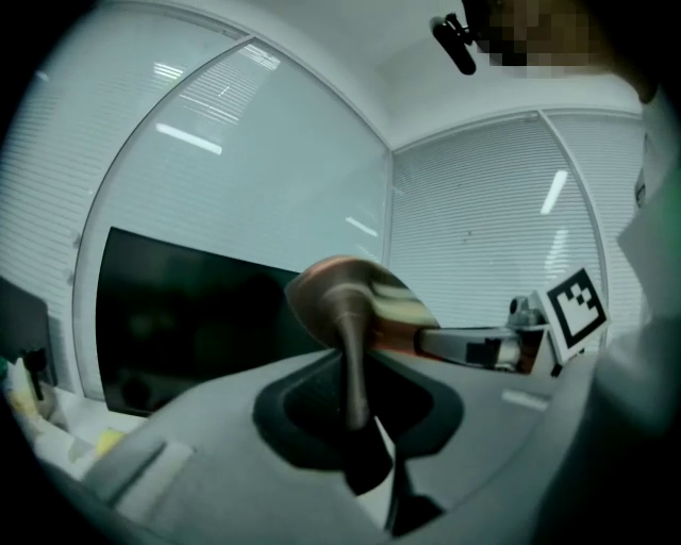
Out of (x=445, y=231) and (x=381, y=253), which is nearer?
(x=445, y=231)

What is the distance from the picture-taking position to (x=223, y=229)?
0.381 metres

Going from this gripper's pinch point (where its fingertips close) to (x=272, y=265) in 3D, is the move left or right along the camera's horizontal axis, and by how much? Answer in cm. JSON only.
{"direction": "left", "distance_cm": 23.6}

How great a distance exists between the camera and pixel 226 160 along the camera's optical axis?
1.186ft

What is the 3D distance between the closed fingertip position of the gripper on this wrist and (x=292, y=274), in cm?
29.2

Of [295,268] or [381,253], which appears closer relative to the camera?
[295,268]

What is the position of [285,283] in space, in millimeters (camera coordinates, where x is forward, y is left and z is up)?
(354, 133, -28)

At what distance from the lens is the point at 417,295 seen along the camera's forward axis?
30.21 inches

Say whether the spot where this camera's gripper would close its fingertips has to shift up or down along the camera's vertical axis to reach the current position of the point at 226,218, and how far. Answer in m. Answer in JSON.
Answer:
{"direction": "up", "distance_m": 0.204}

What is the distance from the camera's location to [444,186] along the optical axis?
75.5 cm

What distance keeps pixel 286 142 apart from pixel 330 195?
280 mm

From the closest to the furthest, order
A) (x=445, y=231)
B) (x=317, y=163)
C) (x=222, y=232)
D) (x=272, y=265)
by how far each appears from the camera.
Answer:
1. (x=222, y=232)
2. (x=272, y=265)
3. (x=317, y=163)
4. (x=445, y=231)

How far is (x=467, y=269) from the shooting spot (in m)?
0.623

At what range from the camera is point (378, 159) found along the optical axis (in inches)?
37.61

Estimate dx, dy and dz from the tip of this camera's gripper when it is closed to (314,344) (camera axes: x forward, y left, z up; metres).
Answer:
(0.271, 0.083, -0.130)

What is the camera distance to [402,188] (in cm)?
94.7

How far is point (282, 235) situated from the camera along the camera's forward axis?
0.511m

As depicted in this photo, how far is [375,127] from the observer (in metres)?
0.897

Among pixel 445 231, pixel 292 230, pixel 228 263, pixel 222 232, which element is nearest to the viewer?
pixel 228 263

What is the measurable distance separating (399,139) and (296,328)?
1.431 metres

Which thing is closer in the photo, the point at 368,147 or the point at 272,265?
the point at 272,265

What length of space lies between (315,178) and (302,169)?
2.51 inches

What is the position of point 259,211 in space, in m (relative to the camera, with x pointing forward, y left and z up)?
(0.451, 0.266, 0.189)

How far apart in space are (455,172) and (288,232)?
3.084ft

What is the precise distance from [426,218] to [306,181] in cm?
64.5

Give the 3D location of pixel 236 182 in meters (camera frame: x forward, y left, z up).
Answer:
(0.394, 0.323, 0.269)

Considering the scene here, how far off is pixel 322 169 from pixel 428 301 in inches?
30.69
